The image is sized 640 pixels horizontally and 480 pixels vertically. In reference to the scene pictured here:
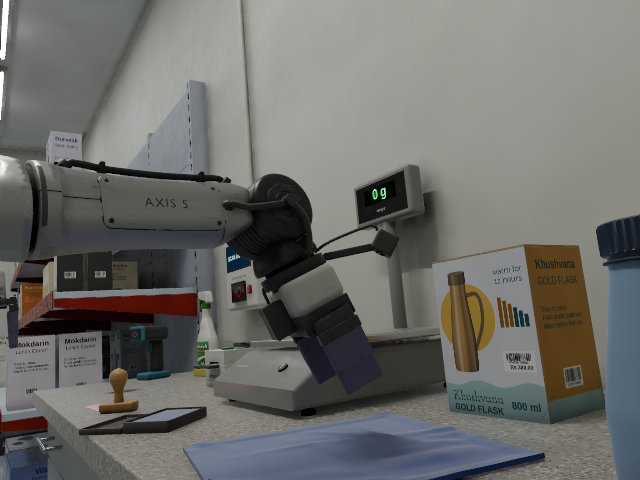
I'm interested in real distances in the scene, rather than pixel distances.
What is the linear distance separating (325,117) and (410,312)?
0.581 metres

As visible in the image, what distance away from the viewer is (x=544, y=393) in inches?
21.77

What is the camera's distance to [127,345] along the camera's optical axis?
2.478 metres

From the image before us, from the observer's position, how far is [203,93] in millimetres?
2085

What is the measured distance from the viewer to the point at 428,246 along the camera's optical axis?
1.027m

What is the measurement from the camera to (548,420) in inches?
21.59

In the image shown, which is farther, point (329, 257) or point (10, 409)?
point (10, 409)

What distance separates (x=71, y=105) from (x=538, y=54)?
4044 mm

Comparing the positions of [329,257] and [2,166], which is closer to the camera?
[2,166]

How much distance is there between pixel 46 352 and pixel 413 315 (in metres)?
1.288

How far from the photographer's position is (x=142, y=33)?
2.995m

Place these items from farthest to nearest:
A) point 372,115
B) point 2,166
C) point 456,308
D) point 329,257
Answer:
point 372,115 > point 456,308 > point 329,257 > point 2,166

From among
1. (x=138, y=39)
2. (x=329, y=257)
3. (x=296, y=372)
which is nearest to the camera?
(x=329, y=257)

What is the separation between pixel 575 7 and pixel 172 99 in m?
2.057

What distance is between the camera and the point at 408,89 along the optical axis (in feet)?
3.560

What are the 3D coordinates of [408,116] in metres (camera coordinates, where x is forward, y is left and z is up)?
(1.083, -0.188, 0.262)

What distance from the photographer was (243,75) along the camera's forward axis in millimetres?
1747

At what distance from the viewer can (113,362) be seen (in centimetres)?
258.1

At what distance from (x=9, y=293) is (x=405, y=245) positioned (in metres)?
4.636

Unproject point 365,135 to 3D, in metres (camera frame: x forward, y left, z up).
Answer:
(1.206, -0.107, 0.247)

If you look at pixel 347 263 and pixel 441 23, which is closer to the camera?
pixel 441 23

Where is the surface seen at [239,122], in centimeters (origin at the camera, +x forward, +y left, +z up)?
(181.3, 28.6, 41.7)

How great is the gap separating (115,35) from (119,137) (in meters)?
0.653
